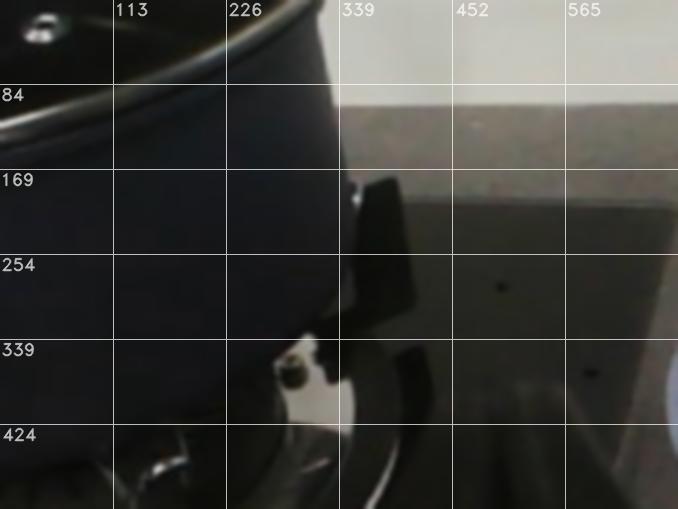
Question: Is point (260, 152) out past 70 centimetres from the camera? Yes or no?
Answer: no

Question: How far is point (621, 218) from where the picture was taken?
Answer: 48.1 centimetres

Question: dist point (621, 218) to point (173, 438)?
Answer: 21.9 centimetres

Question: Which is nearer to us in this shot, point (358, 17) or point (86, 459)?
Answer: point (86, 459)

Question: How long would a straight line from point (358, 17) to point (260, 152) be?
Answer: 31.0 centimetres

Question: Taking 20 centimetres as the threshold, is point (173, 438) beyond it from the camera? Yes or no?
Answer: yes

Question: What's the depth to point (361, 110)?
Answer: 62.4 centimetres

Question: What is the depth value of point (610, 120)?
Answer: 56.4 centimetres

